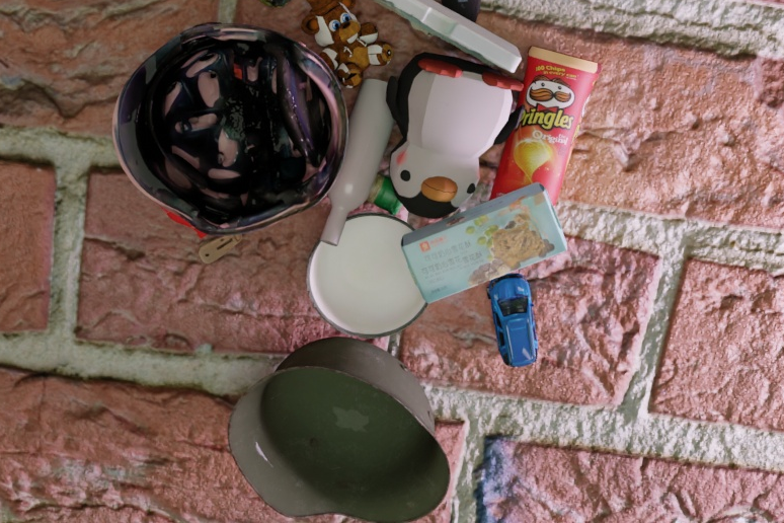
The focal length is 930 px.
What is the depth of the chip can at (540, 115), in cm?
109.5
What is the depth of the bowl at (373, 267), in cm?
112.4
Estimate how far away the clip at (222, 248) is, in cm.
113.5
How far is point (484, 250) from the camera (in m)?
1.024
